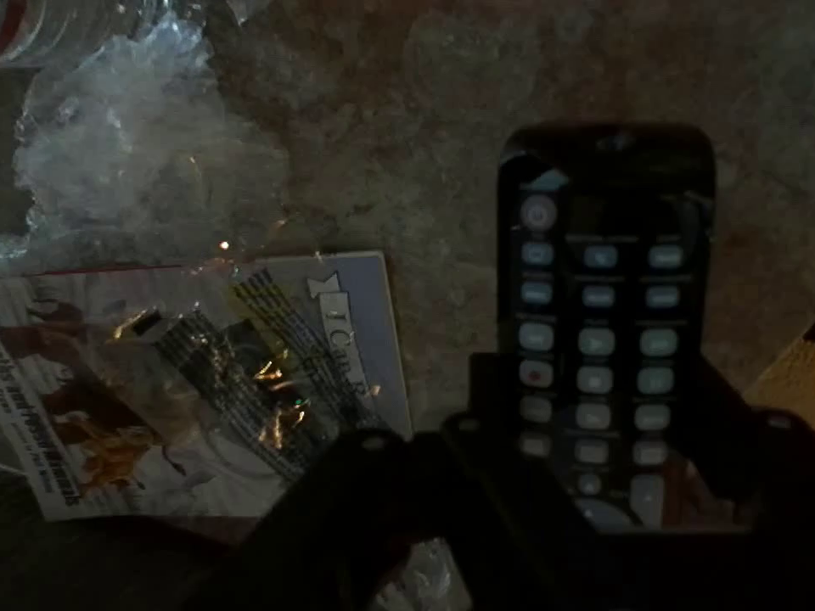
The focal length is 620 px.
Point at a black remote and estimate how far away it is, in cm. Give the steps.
Pixel: (606, 185)
Edge pixels: (498, 327), (700, 327)
Size in the image = 700 - 498 = 202 px
Physical size ≈ 4.6 cm
Distance = focal length × physical size / size in the image = 620 × 4.6 / 202 = 14.1 cm
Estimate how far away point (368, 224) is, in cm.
27.9
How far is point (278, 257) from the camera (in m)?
0.284
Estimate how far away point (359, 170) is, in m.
0.270
